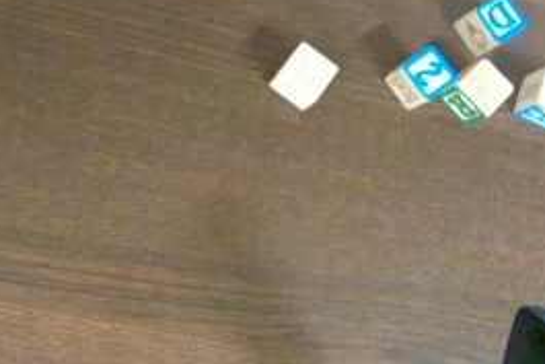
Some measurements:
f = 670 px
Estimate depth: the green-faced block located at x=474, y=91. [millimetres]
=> Roughly 455 mm.
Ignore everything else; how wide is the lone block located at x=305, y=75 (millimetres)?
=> Roughly 33 mm.
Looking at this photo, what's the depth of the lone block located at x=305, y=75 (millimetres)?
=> Roughly 444 mm.
